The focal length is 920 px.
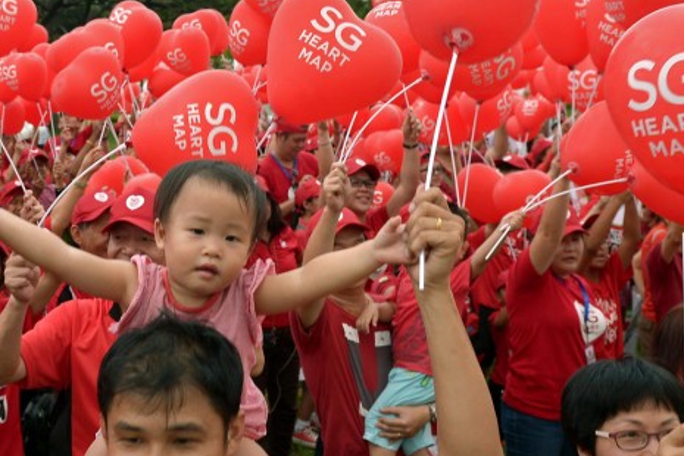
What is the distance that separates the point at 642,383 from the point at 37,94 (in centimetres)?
652

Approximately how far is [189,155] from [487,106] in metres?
4.28

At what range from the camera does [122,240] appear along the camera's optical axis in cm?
350

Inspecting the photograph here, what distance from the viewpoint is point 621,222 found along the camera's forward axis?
211 inches

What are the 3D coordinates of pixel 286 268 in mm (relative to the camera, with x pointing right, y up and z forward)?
(-307, -218, 4946)

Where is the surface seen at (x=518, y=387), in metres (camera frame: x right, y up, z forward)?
(0.84, -0.78, 4.68)

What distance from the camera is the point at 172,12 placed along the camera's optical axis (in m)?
24.2

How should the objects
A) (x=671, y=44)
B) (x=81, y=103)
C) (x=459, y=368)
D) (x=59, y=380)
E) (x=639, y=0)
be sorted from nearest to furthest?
(x=459, y=368) → (x=671, y=44) → (x=59, y=380) → (x=639, y=0) → (x=81, y=103)

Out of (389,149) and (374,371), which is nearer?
(374,371)

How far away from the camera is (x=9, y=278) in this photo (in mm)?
2693

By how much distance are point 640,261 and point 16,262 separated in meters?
4.29

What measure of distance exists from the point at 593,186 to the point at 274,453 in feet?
6.85

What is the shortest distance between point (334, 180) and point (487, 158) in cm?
579

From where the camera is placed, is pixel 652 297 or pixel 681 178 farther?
pixel 652 297

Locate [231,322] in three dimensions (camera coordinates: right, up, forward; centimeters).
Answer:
(-31, -26, 253)

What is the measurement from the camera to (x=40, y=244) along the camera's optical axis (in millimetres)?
2283

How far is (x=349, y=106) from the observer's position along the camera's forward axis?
377cm

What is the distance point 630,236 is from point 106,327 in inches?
129

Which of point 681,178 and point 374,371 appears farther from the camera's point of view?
point 374,371

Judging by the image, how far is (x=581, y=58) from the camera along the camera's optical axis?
6.57 meters

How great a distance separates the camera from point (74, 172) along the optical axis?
7251 mm

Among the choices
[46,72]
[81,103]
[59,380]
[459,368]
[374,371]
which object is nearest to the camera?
[459,368]

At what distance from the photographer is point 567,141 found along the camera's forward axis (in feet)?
13.8
